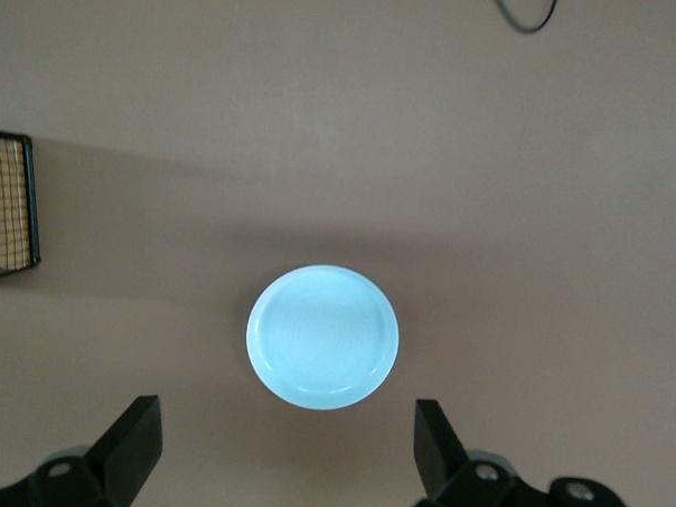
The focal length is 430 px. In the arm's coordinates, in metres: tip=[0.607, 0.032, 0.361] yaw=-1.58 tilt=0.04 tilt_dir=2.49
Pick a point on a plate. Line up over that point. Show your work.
Plate: pixel (321, 334)
Where the gripper would land: (316, 257)
Gap right in the image ≈ 0.005 m
Gap up in the image ≈ -0.097 m
Image right, in the arm's axes = (cos(yaw), sin(yaw)) = (cos(-1.58), sin(-1.58)) = (-0.009, -1.000)
Image up, in the arm's axes = (-sin(yaw), cos(yaw)) = (1.000, -0.009)
Move = gap right × image right + gap up × image up = 0.005 × (-0.009, -1.000) + (-0.097) × (1.000, -0.009) = (-0.097, -0.004) m
Target = tip + move = (0.607, 0.032) + (-0.097, -0.004) = (0.510, 0.028) m
Distance to move = √((-0.097)² + (-0.004)²) = 0.097 m
Lined up before moving (within 0.02 m)? 0.097 ≥ 0.02, so no
